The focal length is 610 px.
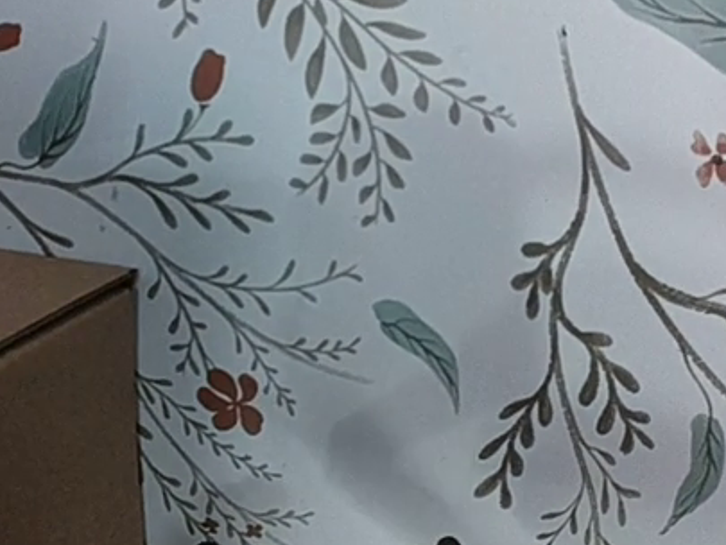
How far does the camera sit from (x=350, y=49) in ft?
0.329

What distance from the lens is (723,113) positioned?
0.094 m

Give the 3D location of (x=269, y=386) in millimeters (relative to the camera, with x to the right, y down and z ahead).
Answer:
(-18, 22, 115)

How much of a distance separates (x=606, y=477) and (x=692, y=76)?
0.077 meters

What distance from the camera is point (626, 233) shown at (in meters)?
0.101

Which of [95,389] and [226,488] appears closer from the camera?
[95,389]

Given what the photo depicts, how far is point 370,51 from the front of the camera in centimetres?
10.0

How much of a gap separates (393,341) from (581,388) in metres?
0.036

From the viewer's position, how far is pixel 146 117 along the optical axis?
0.107 meters

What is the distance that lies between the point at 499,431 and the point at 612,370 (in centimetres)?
2.4

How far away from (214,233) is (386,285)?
33mm

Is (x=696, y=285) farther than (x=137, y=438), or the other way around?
(x=137, y=438)

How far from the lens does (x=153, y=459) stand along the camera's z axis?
0.123 metres

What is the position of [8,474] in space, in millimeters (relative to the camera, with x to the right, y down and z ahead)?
(-51, 30, 75)

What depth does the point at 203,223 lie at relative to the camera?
11.0 cm

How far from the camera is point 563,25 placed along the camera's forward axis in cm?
9.5

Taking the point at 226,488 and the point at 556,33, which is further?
the point at 226,488

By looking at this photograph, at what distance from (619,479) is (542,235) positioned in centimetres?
5.2

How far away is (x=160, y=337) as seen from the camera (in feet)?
0.381

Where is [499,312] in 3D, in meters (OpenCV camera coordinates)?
(0.024, 0.007, 0.107)

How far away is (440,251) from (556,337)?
26mm
